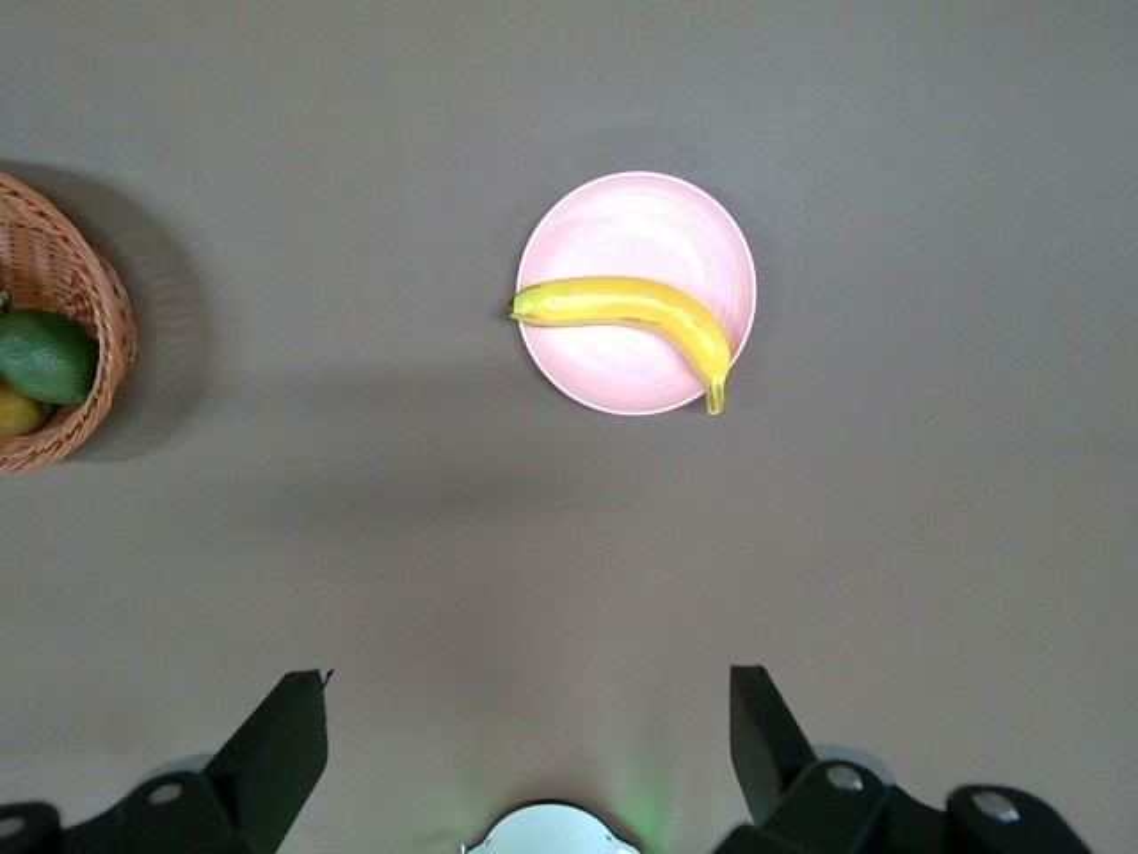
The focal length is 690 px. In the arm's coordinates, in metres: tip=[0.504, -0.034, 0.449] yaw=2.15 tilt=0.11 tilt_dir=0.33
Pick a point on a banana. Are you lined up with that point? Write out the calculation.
Banana: at (591, 301)
Where the gripper would land: (569, 387)
Gap right in the picture: about 0.018 m
Gap up in the picture: about 0.073 m
Picture right, in the arm's axes = (cos(yaw), sin(yaw)) = (cos(2.15), sin(2.15)) = (-0.547, 0.837)
Picture up, in the arm's axes = (-sin(yaw), cos(yaw)) = (-0.837, -0.547)
Move = gap right * picture right + gap up * picture up = 0.018 * (-0.547, 0.837) + 0.073 * (-0.837, -0.547) = (-0.071, -0.025) m
New position = tip + move = (0.504, -0.034) + (-0.071, -0.025) = (0.433, -0.059) m
Distance to move = sqrt((-0.071)^2 + (-0.025)^2) = 0.075 m
Lined up (within 0.02 m)? 0.075 >= 0.02, so no
